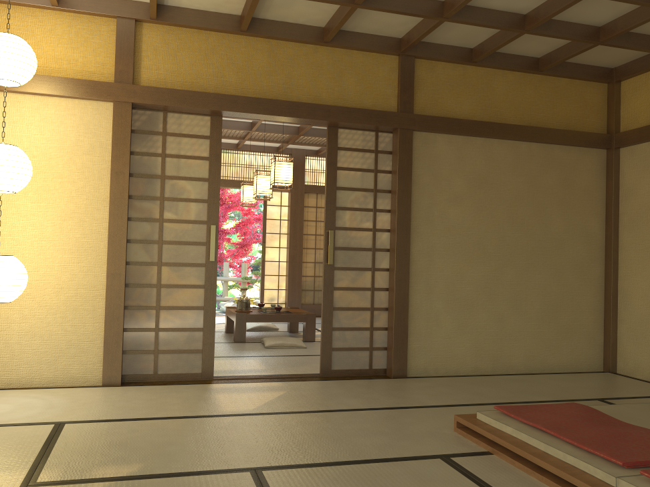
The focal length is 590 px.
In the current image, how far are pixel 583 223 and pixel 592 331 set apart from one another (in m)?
1.08

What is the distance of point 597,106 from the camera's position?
599 centimetres

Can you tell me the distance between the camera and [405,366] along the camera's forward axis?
5289 millimetres

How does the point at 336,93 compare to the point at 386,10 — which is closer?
the point at 386,10

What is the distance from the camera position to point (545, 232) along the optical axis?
5.79 metres

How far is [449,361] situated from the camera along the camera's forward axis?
17.9 ft

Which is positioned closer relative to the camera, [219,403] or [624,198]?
[219,403]

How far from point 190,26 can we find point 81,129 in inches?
47.5

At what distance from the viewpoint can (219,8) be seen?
4.78 meters

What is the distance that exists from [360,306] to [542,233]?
1953mm

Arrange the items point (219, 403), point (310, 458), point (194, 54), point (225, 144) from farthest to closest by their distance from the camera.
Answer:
point (225, 144) > point (194, 54) > point (219, 403) > point (310, 458)

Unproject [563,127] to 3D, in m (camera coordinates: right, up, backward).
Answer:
(2.35, 1.15, -5.87)

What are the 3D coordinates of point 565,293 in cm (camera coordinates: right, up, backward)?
(236, -49, -584)

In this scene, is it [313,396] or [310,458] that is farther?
[313,396]

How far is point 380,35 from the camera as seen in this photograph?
5257 millimetres

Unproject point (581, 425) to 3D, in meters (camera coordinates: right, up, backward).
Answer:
(1.37, -0.97, -3.17)

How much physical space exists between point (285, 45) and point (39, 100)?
2.03 meters

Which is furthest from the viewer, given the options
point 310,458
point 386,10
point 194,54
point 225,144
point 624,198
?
point 225,144

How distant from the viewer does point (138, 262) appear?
4.83 meters

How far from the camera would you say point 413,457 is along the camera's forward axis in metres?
3.12

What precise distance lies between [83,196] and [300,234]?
240 inches

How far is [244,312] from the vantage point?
7395 mm

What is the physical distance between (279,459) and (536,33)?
3832 mm
